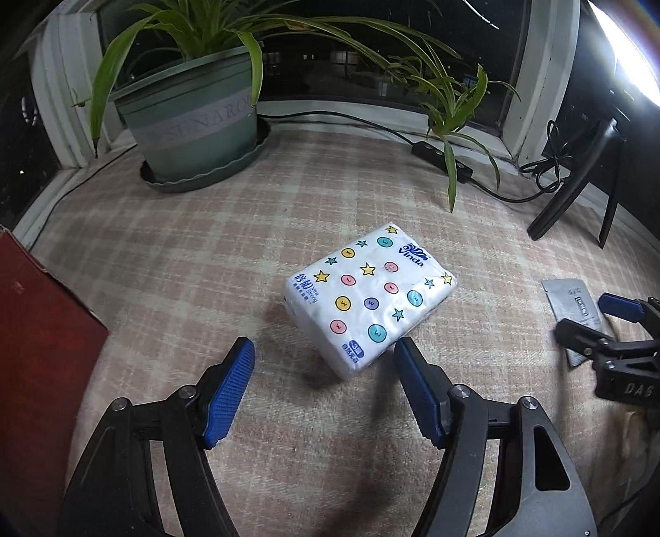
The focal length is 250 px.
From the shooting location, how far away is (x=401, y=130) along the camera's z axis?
0.26m

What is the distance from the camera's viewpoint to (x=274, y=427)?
0.10m

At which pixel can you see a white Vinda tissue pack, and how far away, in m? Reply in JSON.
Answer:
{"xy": [369, 295], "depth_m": 0.107}

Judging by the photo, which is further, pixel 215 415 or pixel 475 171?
pixel 475 171

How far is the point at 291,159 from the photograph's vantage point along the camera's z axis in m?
0.23

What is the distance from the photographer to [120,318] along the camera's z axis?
0.13m

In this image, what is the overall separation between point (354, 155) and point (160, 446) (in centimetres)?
27.5

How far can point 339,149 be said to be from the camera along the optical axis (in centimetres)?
23.8

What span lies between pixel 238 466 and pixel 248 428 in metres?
0.02

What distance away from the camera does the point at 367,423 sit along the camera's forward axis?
0.10 meters

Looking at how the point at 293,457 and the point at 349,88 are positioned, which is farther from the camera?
the point at 349,88

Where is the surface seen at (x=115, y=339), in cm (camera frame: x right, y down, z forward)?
(-13.6, 4.2, 11.9)

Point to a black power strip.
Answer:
(441, 159)

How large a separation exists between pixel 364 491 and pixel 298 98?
37.9 centimetres

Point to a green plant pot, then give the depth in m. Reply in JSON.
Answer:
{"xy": [194, 124], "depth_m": 0.153}

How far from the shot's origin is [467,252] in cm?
16.1

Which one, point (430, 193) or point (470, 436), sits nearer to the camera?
point (470, 436)

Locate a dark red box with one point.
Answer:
(41, 339)

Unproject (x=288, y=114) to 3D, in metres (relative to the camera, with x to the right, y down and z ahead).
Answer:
(-0.045, -0.195, 0.264)

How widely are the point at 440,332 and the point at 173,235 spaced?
0.20 m

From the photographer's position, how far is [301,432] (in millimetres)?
99
